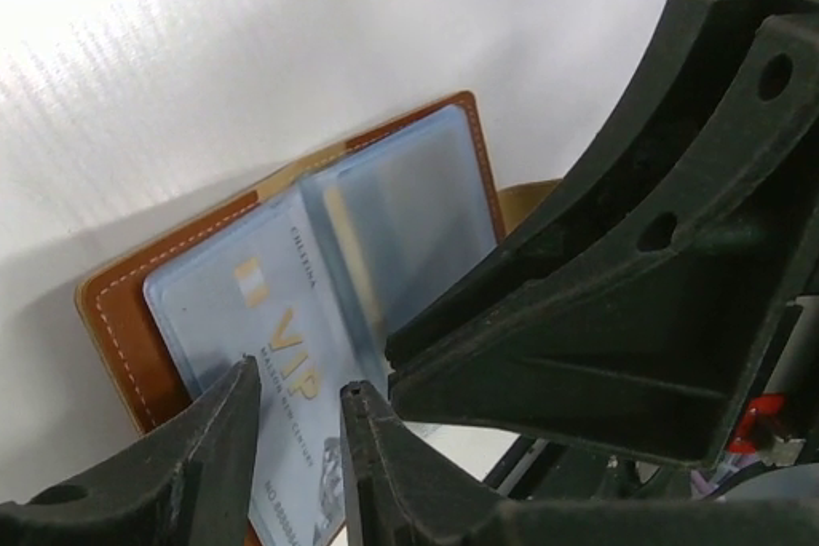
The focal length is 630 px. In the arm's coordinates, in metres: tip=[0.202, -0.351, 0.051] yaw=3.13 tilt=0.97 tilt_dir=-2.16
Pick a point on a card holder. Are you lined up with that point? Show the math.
Card holder: pixel (126, 336)
Spot straight below the gripper: (259, 382)
Error right in the image ≈ -0.034 m
Error up in the image ≈ 0.015 m
Image right, in the arm's axes = (cos(yaw), sin(yaw)) = (cos(3.13), sin(3.13)) = (-1.000, 0.012)
Image up, in the arm's axes = (-sin(yaw), cos(yaw)) = (-0.012, -1.000)
Move = error right × image right + error up × image up = -0.034 × (-1.000, 0.012) + 0.015 × (-0.012, -1.000) = (0.034, -0.015) m
Goal = tip + move = (0.202, -0.351) + (0.034, -0.015) = (0.236, -0.366) m
Distance to move = √(0.034² + (-0.015)²) = 0.037 m
Lined up (within 0.02 m)? 0.037 ≥ 0.02, so no
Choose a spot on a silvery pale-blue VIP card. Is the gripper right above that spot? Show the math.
Silvery pale-blue VIP card: pixel (251, 292)
Spot straight below the gripper: (259, 382)
Error right in the image ≈ 0.000 m
Error up in the image ≈ 0.023 m
Image right, in the arm's axes = (cos(yaw), sin(yaw)) = (cos(3.13), sin(3.13)) = (-1.000, 0.012)
Image up, in the arm's axes = (-sin(yaw), cos(yaw)) = (-0.012, -1.000)
Move = error right × image right + error up × image up = 0.000 × (-1.000, 0.012) + 0.023 × (-0.012, -1.000) = (0.000, -0.023) m
Goal = tip + move = (0.202, -0.351) + (0.000, -0.023) = (0.202, -0.374) m
Distance to move = √(0.000² + (-0.023)²) = 0.023 m
Lined up (within 0.02 m)? 0.023 ≥ 0.02, so no
